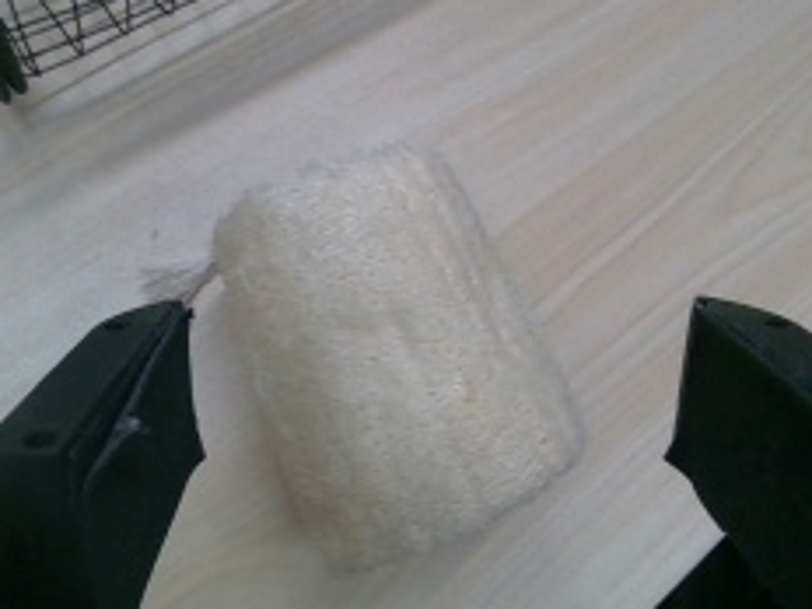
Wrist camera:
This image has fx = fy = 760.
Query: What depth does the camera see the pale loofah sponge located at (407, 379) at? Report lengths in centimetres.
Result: 14.5 centimetres.
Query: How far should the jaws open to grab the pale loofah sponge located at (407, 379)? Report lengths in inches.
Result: 2.3 inches.
